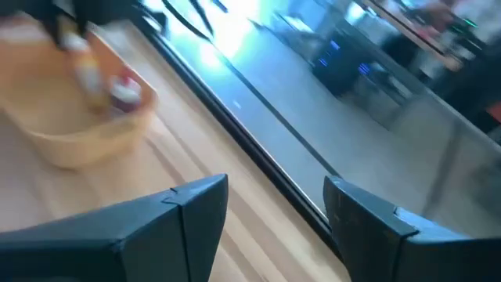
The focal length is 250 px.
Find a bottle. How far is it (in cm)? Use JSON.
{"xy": [126, 87], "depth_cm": 30.2}
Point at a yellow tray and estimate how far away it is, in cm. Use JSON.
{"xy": [77, 137], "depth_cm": 25.9}
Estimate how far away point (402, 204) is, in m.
2.01
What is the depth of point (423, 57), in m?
2.52
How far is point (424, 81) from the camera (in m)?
2.56
